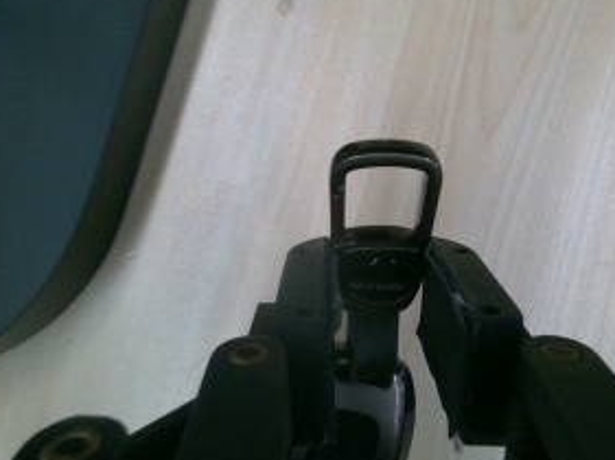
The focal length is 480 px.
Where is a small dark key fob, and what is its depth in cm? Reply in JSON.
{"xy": [379, 263], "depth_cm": 10.4}
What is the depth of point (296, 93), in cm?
16.1
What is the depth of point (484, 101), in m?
0.166
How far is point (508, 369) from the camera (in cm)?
7.7
